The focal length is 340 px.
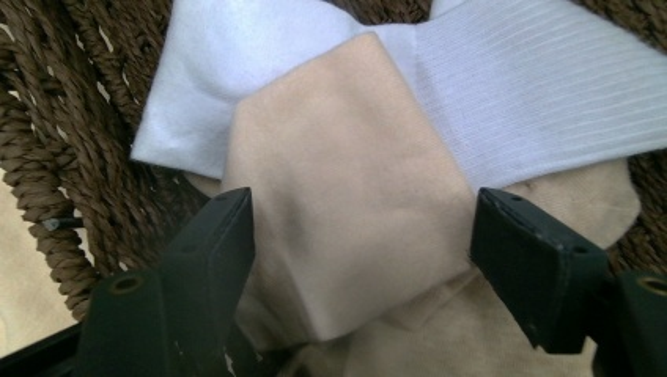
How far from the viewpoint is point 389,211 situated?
0.101 m

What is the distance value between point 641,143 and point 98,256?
15.9 centimetres

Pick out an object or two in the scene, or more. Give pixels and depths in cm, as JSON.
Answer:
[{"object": "beige sock", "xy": [346, 195], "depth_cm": 10.3}, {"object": "white sock", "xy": [534, 87], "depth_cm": 10.9}]

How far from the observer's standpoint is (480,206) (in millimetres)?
84

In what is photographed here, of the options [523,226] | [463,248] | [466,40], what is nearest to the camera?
[523,226]

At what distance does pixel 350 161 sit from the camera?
105mm

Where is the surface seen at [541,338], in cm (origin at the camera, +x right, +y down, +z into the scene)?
(4.2, 3.0, 6.8)

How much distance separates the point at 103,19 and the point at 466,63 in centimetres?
15.8

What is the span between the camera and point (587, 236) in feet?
0.354

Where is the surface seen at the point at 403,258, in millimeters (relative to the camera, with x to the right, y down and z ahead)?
(21, 21, 101)

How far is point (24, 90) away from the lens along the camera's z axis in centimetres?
9.9

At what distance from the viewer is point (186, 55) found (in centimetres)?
12.8

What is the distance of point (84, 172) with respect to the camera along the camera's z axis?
4.02 inches

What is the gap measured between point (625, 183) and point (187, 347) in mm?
135

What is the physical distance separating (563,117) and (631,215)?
4.1 cm

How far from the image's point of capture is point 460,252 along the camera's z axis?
96 millimetres

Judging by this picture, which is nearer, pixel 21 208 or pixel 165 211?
pixel 21 208
